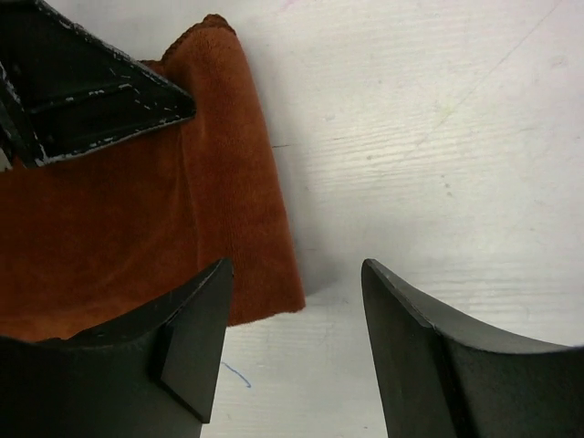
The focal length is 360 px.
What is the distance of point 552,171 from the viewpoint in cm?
18.3

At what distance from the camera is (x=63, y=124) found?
16.4cm

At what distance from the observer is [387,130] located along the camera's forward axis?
0.199 meters

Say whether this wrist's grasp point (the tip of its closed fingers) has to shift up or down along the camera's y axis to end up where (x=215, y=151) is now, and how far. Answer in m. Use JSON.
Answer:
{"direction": "up", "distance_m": 0.056}

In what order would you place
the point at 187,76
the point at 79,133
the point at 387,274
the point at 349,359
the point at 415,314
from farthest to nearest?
the point at 349,359
the point at 187,76
the point at 79,133
the point at 387,274
the point at 415,314

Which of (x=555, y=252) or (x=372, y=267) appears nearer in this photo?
(x=372, y=267)

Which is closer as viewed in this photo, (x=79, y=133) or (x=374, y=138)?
(x=79, y=133)

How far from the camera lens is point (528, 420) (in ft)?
0.156

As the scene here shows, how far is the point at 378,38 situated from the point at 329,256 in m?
0.125

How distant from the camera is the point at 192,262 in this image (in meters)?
0.207

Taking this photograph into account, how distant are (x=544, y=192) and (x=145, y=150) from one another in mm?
225

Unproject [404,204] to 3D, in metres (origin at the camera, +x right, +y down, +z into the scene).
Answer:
(0.058, -0.011, 0.199)

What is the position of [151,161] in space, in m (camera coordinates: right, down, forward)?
(-0.090, -0.038, 0.217)

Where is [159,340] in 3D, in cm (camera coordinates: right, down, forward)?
(-2.9, 2.4, 7.4)

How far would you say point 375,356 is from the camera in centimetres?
12.5

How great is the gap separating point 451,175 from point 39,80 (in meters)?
0.201

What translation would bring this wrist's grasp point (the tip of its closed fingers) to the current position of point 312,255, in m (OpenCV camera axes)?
(0.009, 0.000, 0.063)

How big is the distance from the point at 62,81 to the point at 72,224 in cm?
10.5

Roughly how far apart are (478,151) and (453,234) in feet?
0.152

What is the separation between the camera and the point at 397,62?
196 millimetres

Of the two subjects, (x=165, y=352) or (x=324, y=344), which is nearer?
(x=165, y=352)

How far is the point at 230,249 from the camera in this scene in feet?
0.602

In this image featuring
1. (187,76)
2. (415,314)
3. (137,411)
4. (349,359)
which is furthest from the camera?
(349,359)

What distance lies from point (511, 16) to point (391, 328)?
0.178 metres

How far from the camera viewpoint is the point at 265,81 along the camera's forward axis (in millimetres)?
212

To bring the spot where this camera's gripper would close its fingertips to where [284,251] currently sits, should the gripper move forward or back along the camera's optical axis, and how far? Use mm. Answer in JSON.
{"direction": "forward", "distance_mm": 37}

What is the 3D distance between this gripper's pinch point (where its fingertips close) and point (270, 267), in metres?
0.037
